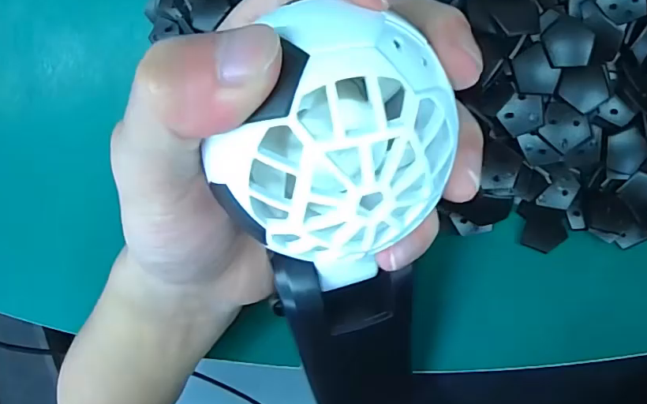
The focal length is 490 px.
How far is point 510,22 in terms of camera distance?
0.496 ft

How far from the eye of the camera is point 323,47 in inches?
3.60

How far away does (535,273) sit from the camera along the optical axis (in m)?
0.192

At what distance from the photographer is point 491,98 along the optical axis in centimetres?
15.7

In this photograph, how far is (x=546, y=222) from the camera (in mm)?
182

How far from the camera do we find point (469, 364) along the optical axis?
0.215m

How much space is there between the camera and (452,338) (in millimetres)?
213
